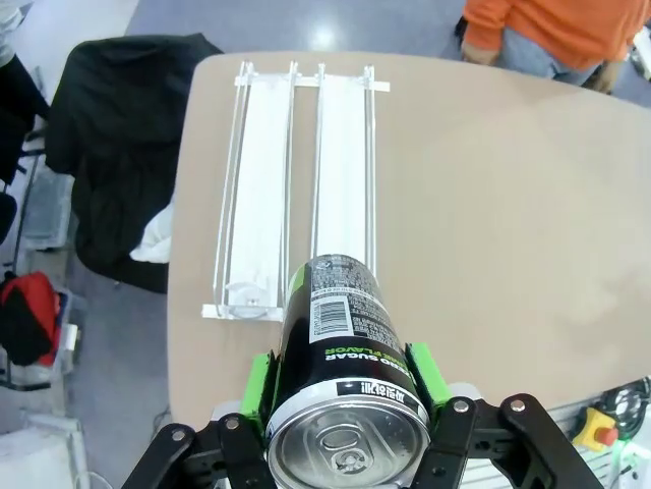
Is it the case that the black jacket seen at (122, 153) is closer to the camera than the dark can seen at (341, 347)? no
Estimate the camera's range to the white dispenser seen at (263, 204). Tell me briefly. 501 mm from the camera.
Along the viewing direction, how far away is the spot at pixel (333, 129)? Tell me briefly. Around 528 mm.
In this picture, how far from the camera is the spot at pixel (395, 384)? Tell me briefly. Around 102 mm.
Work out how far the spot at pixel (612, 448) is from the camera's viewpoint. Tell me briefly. Maybe 599 mm.
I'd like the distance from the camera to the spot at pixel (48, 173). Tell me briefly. 1266 mm.
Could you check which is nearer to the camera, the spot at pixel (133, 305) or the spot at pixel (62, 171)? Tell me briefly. That's the spot at pixel (62, 171).
